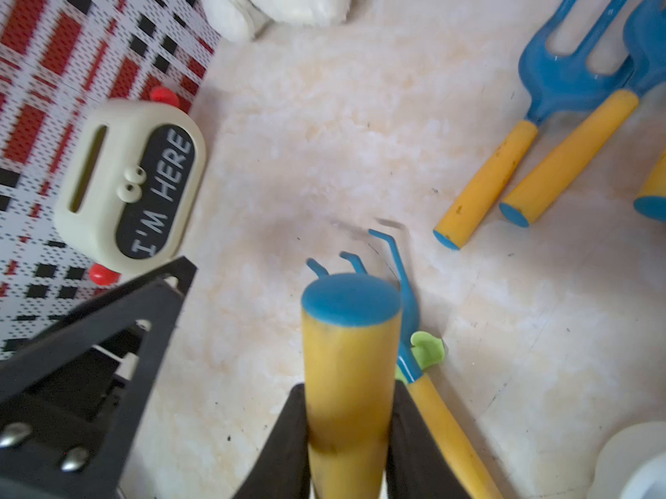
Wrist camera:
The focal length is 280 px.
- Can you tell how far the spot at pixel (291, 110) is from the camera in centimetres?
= 34.2
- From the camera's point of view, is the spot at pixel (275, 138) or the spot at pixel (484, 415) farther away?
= spot at pixel (275, 138)
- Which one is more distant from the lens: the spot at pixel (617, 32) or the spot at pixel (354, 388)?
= spot at pixel (617, 32)
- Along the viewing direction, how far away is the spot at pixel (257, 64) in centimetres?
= 38.7
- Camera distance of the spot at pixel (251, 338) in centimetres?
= 31.0
